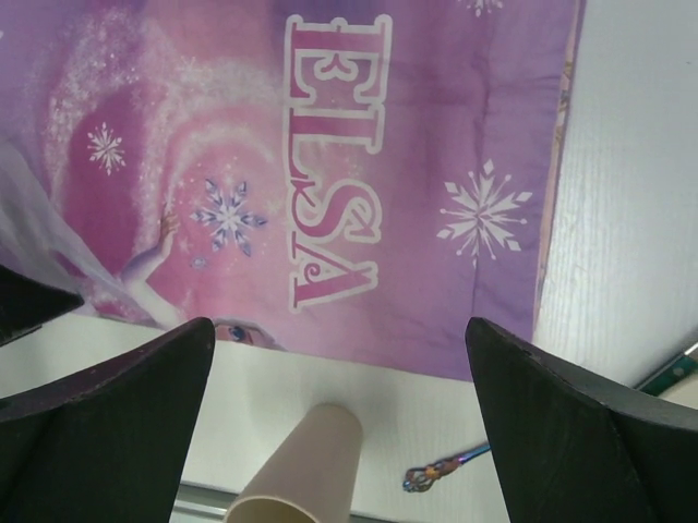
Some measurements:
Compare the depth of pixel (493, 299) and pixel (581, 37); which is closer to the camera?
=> pixel (581, 37)
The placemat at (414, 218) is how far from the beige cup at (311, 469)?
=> about 202 mm
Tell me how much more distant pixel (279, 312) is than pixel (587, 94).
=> about 102 mm
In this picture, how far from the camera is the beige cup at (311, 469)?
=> about 314 mm
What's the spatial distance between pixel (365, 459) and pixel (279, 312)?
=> about 166 mm
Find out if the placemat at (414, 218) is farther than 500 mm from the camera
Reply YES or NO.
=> NO
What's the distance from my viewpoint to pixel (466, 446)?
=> about 375 mm
